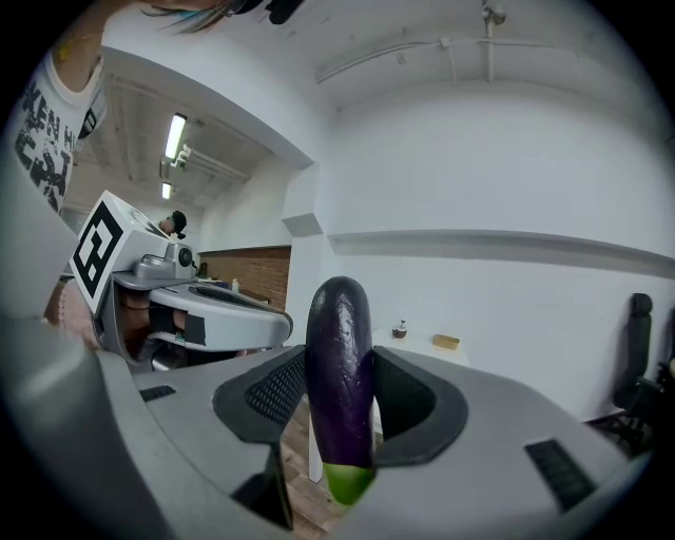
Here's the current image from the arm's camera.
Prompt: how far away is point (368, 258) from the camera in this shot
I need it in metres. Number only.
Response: 1.32

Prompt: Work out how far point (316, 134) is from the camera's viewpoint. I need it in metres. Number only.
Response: 1.32

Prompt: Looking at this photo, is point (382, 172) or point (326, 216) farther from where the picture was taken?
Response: point (326, 216)

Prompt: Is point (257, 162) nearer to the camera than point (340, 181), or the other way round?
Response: point (340, 181)

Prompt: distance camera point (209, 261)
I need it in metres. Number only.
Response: 3.91

